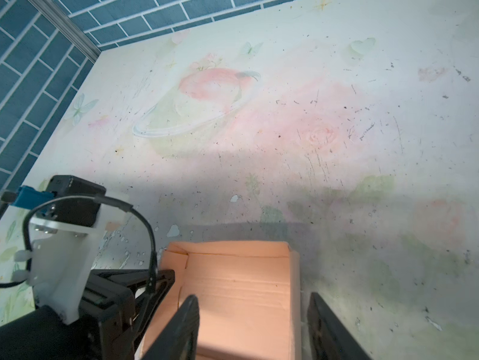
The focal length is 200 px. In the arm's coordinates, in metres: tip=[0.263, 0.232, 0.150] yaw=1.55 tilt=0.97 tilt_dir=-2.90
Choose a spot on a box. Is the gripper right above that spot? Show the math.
Box: at (242, 276)
Spot straight below the gripper: (291, 299)
Offset right in the picture ≈ -0.058 m
Offset up in the picture ≈ 0.022 m
Picture right, in the arm's axes = (cos(yaw), sin(yaw)) = (cos(1.55), sin(1.55)) = (0.021, 1.000)
Picture up, in the arm's axes = (-sin(yaw), cos(yaw)) = (-1.000, 0.021)
Move = offset right * picture right + offset up * picture up = -0.058 * (0.021, 1.000) + 0.022 * (-1.000, 0.021) = (-0.023, -0.058) m
Target = tip + move = (0.263, 0.232) + (-0.023, -0.058) = (0.240, 0.174) m
Distance to move = sqrt((-0.023)^2 + (-0.058)^2) = 0.062 m
Lined up (within 0.02 m)? 0.062 >= 0.02, so no
